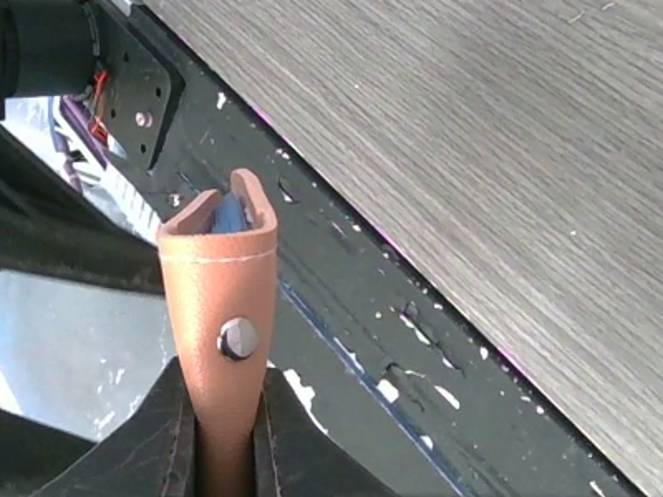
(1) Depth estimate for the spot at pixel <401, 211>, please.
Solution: 320 mm
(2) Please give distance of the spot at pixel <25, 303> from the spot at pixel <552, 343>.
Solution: 524 mm
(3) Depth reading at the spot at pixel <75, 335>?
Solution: 584 mm
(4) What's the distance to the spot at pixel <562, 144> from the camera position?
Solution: 265 mm
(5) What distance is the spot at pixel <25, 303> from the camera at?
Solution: 648 mm
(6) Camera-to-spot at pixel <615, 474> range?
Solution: 273 mm
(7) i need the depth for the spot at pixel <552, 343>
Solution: 281 mm
